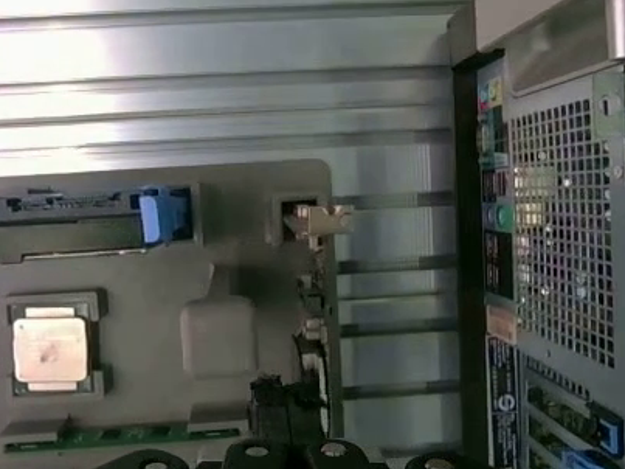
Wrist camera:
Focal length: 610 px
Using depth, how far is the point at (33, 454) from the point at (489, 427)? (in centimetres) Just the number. 27.1
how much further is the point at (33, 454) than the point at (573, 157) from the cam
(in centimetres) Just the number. 5.7
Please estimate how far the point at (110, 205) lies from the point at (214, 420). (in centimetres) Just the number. 18.2
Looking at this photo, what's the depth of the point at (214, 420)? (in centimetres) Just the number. 35.4
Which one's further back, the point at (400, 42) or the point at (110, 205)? point at (400, 42)
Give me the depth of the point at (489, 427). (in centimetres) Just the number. 38.7
